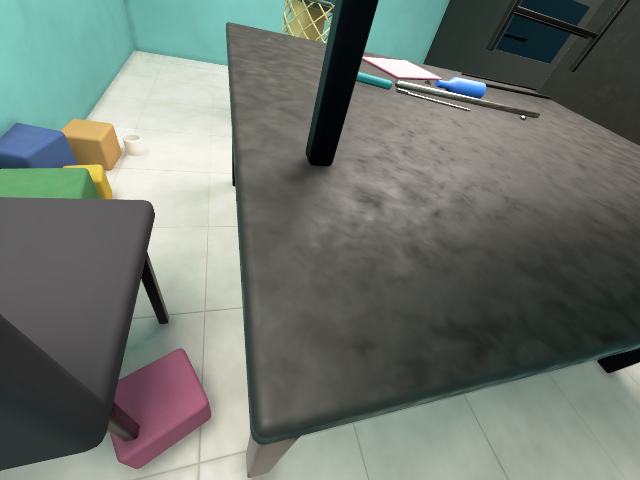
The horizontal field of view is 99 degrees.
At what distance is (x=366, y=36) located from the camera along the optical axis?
0.344m

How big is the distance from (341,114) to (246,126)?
0.666 feet

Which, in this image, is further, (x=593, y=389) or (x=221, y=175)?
(x=221, y=175)

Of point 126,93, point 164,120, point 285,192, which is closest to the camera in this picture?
point 285,192

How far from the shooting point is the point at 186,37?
2678 mm

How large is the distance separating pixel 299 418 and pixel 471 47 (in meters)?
3.575

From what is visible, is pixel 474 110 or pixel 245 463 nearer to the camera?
pixel 245 463

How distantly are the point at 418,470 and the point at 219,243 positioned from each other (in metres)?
1.099

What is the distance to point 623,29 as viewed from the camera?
54.56 inches

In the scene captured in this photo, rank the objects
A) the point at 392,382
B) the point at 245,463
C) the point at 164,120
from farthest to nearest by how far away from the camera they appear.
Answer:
the point at 164,120 > the point at 245,463 > the point at 392,382

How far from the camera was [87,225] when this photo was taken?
562 millimetres

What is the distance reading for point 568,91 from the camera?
1.613 meters

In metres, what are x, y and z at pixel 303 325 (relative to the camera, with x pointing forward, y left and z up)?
(0.264, 0.016, -0.082)

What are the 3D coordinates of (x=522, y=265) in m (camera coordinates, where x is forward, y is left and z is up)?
(0.406, -0.299, -0.038)

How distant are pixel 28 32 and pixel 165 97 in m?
0.938

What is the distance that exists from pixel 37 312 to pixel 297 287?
445mm

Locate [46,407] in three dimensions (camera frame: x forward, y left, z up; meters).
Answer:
(0.264, 0.262, -0.161)

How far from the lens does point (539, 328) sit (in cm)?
32.8

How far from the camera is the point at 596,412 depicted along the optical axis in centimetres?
108.4

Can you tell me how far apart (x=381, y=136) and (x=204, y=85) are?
2.441 metres

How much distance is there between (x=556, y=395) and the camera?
3.601 ft

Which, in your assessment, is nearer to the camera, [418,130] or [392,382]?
[392,382]

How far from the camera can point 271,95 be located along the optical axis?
2.133 ft
